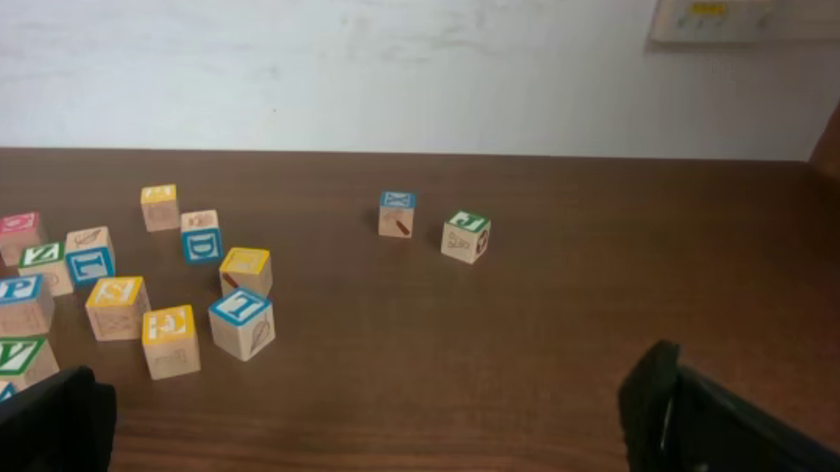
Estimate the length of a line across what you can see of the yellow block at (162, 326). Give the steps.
Physical size: about 2.9 cm
Edges: (144, 330), (192, 320)
Apparent size = sqrt((192 - 144)^2 + (330 - 320)^2) = 49 px
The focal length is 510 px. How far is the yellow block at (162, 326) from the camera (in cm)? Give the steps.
Distance = focal length * physical size / apparent size = 510 * 2.9 / 49 = 30.2 cm
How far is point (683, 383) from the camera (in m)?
0.080
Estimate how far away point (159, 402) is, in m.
0.301
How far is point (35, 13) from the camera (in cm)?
56.4
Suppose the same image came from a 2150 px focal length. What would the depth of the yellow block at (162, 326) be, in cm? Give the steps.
Distance = focal length * physical size / apparent size = 2150 * 2.9 / 49 = 127.2 cm
